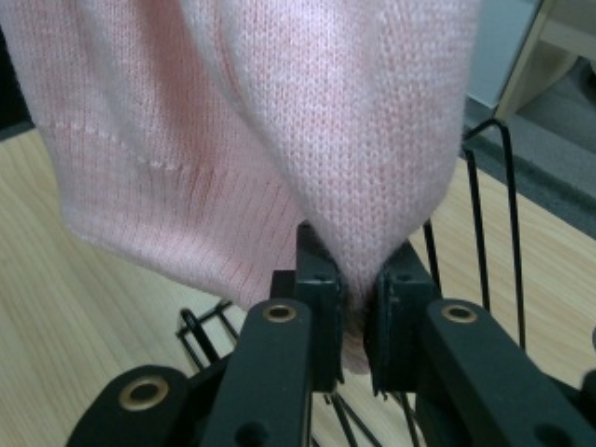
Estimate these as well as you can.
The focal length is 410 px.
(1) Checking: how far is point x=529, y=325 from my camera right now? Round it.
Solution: 30cm.
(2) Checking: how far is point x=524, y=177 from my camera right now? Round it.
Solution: 123cm.
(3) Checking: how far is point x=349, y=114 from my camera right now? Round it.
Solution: 8cm.
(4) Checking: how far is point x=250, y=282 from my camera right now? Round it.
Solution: 16cm.
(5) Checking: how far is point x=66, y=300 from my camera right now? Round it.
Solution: 32cm.
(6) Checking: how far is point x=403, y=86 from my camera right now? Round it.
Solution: 7cm.
